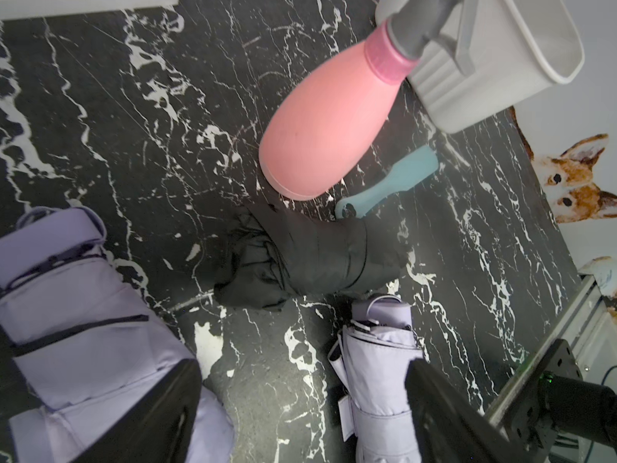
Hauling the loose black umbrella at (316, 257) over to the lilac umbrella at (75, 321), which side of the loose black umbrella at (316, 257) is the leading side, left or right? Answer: Left
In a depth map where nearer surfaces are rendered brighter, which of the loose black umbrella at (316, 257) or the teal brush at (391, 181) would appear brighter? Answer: The loose black umbrella
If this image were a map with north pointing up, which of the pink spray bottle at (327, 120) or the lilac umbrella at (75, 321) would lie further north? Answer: The pink spray bottle
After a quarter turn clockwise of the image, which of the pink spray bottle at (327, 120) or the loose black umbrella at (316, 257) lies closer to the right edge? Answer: The pink spray bottle
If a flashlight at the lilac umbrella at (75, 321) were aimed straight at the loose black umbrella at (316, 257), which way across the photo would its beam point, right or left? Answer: Right
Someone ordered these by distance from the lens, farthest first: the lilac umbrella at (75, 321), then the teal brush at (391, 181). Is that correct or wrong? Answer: Wrong
